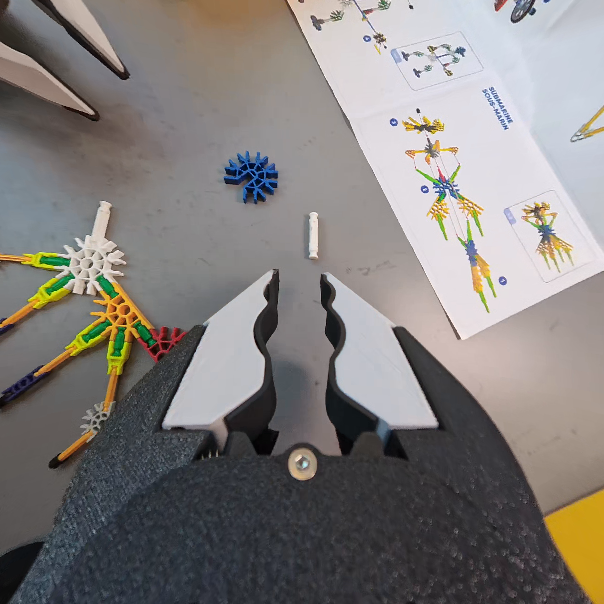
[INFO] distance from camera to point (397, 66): 21.6 cm
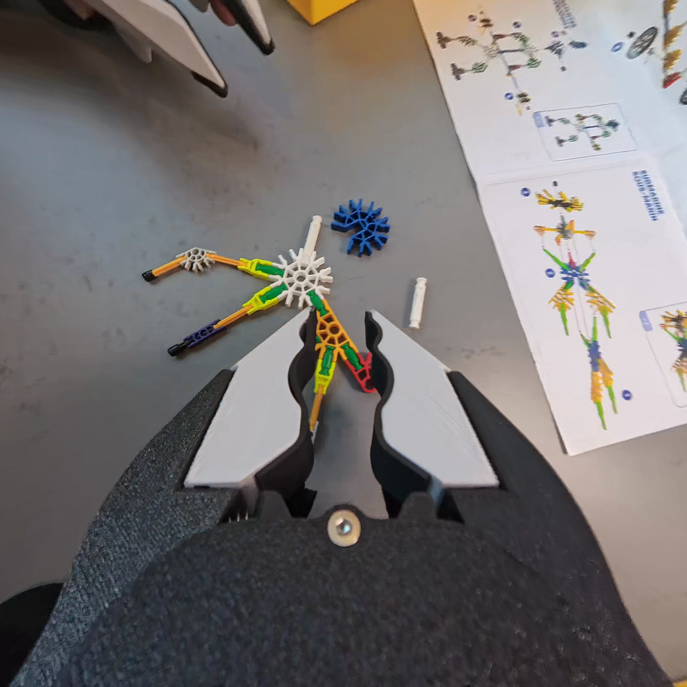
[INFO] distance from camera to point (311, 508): 15.6 cm
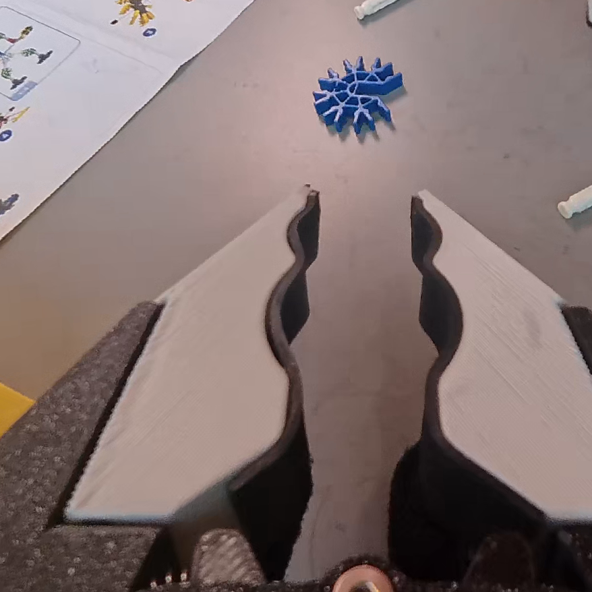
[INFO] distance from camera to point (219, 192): 22.2 cm
